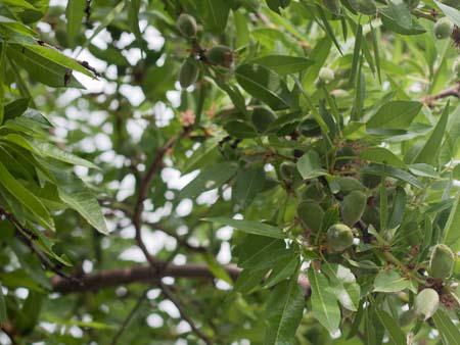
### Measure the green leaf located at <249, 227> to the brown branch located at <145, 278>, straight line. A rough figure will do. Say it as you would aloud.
forty-nine centimetres

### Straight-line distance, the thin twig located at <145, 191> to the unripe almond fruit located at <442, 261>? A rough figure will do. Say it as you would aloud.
fifty-one centimetres

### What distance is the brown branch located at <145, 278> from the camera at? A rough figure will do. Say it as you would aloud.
one hundred fifty-eight centimetres

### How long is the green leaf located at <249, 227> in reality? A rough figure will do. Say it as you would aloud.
seven centimetres

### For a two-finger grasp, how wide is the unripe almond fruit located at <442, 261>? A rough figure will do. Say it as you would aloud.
two centimetres

